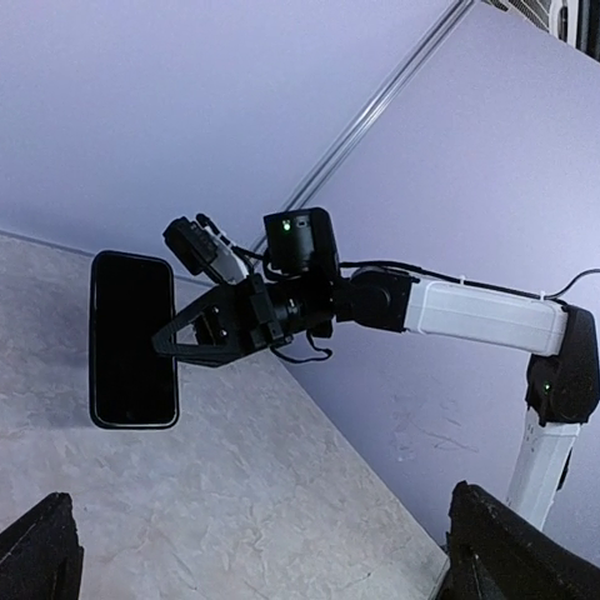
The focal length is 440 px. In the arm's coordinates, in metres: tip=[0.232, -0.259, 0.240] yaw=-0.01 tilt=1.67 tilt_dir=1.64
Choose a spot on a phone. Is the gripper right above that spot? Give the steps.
Phone: pixel (133, 380)
Going straight down, the gripper lands: below the image
Offset right in the image ≈ -0.023 m
Offset up in the image ≈ 0.232 m
Image right, in the arm's axes = (cos(yaw), sin(yaw)) = (cos(-0.01), sin(-0.01)) = (1.000, -0.010)
Image up, in the arm's axes = (-sin(yaw), cos(yaw)) = (0.010, 1.000)
Move = offset right × image right + offset up × image up = -0.023 × (1.000, -0.010) + 0.232 × (0.010, 1.000) = (-0.021, 0.232) m
Target = tip + move = (0.232, -0.259) + (-0.021, 0.232) = (0.211, -0.027) m
Length of the move = √((-0.021)² + 0.232²) = 0.233 m
Lined up (within 0.02 m)? 0.233 ≥ 0.02, so no
